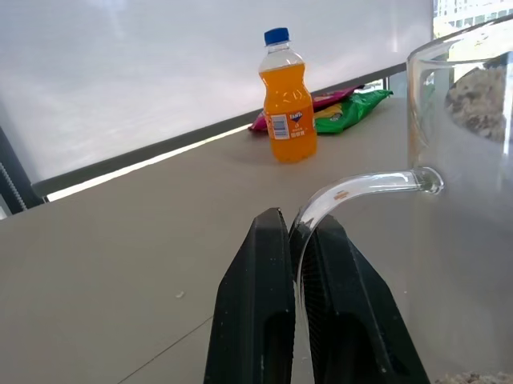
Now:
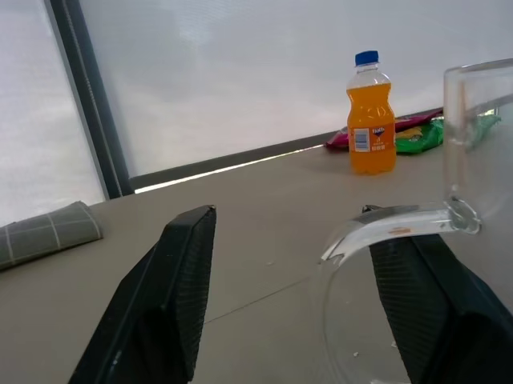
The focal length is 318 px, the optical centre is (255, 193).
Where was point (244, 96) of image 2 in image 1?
[156, 79]
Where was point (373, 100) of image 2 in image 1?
[288, 83]
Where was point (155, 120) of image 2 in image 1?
[52, 114]
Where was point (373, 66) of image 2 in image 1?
[284, 46]
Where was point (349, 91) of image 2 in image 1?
[261, 74]
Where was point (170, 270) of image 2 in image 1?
on the gripper
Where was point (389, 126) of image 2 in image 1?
[307, 110]
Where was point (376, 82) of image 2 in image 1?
[289, 62]
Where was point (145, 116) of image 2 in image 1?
[39, 110]
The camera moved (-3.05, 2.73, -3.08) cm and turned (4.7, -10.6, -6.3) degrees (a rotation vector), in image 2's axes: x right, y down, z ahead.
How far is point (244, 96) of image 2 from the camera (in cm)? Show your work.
Match in image 1: (156, 79)
Lens distortion: small
Without the rotation = (156, 79) rotated by (-4.7, 10.6, 6.3) degrees = (230, 105)
Shift in x = 230 - 244 = -14 px
Pixels from centre = 230 - 255 = -25 px
Depth = (focal length * move right - pixels from centre * move ahead) / shift = (318 * (-3.05) - (-25) * (-3.08)) / (-14) = (-969.9 - 77) / (-14) = -1046.9 / (-14) = 74.8 cm
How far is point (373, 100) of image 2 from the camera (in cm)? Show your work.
Match in image 1: (288, 83)
Lens distortion: small
Without the rotation = (288, 83) rotated by (-4.7, 10.6, 6.3) degrees = (359, 115)
Shift in y = 115 - 100 = 15 px
Pixels from centre = 115 - 193 = -78 px
Depth = (focal length * move down - pixels from centre * move ahead) / shift = (318 * 2.73 - (-78) * (-3.08)) / 15 = (868.14 - 240.24) / 15 = 627.9 / 15 = 41.9 cm
